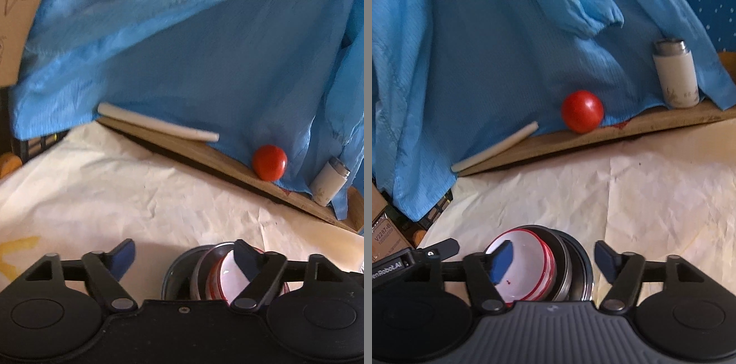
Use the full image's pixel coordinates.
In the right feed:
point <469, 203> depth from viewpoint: 18.1 inches.
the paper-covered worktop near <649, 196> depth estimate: 10.4 inches.
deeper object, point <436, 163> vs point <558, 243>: Point <436, 163>.
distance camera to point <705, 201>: 8.4 inches.
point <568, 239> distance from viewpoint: 9.1 inches.
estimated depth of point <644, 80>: 11.9 inches.
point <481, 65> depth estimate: 13.3 inches.
